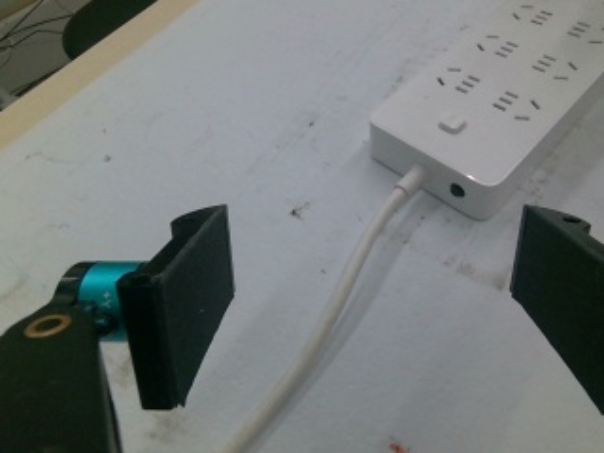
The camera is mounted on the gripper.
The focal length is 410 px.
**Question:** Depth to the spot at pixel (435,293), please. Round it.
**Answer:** About 0.20 m from the camera.

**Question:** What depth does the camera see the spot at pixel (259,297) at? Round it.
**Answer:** Around 0.22 m.

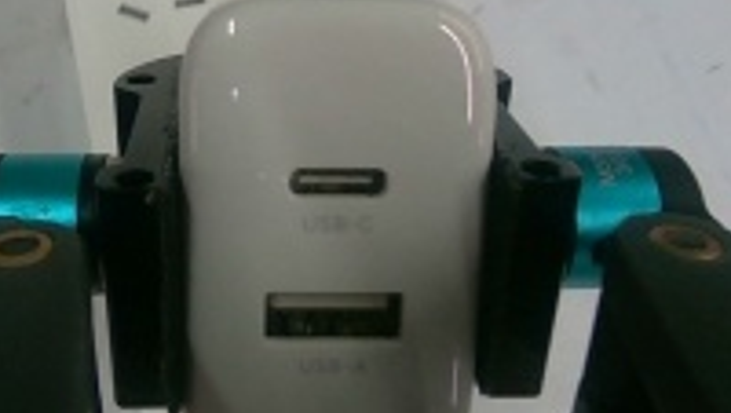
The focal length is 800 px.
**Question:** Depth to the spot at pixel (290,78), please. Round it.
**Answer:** About 0.09 m from the camera.

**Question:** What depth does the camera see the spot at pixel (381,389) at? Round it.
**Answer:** Around 0.10 m.

